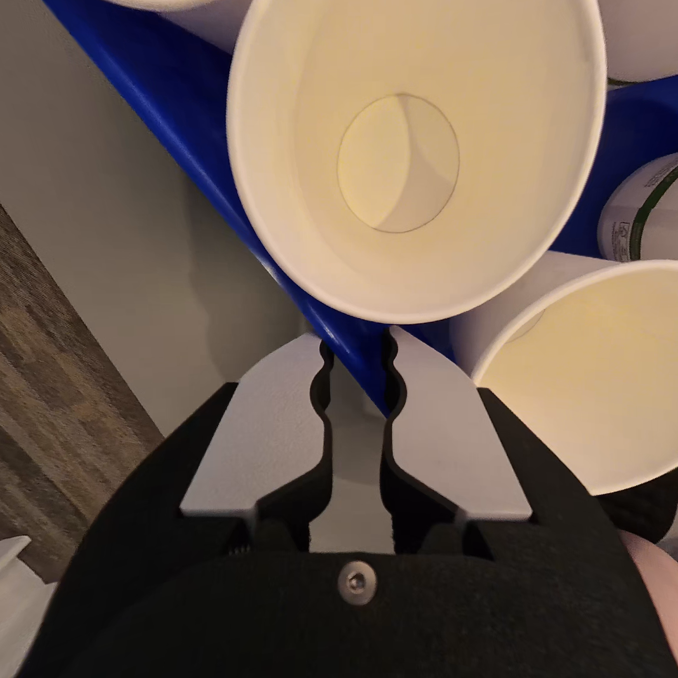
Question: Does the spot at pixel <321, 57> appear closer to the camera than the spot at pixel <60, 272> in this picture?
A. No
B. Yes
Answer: B. Yes

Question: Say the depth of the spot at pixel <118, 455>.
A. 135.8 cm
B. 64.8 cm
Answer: A. 135.8 cm

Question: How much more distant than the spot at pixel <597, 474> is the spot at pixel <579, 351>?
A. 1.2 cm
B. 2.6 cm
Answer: B. 2.6 cm

